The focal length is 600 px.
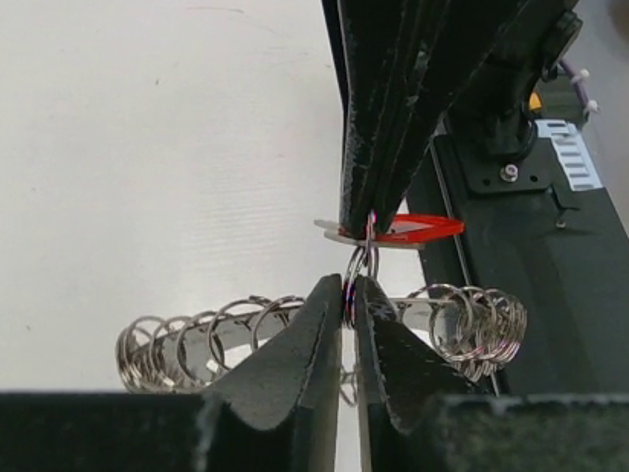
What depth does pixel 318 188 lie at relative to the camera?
448 mm

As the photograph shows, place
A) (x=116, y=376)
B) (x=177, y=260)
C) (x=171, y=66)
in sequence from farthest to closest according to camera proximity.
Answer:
(x=171, y=66) → (x=177, y=260) → (x=116, y=376)

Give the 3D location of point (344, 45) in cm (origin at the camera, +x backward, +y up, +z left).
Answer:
(-11.4, 3.7, -0.6)

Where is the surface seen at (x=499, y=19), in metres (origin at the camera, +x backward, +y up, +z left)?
(-0.102, 0.038, -0.033)

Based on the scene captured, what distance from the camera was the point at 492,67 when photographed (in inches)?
17.06

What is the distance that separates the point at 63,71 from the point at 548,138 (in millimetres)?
397

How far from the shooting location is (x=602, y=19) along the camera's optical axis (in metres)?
0.57

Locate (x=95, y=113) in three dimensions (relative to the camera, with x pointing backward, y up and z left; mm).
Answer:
(-465, 93, 167)

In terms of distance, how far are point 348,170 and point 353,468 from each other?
0.885 feet

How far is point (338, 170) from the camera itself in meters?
0.46

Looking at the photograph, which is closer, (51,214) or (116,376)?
(116,376)

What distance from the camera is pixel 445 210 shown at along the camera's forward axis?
45.4 centimetres

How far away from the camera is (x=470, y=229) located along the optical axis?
17.32 inches

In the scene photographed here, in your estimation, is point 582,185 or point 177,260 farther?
point 582,185

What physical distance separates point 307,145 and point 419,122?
34.9 centimetres

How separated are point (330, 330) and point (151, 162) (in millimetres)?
363

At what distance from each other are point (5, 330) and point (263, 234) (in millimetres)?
171

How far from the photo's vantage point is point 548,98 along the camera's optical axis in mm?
512

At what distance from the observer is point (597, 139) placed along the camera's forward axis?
494 mm

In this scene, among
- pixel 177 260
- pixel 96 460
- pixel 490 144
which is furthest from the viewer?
pixel 490 144

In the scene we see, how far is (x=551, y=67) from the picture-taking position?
1.312ft

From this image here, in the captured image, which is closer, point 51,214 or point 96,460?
point 96,460

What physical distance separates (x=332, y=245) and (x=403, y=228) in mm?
269
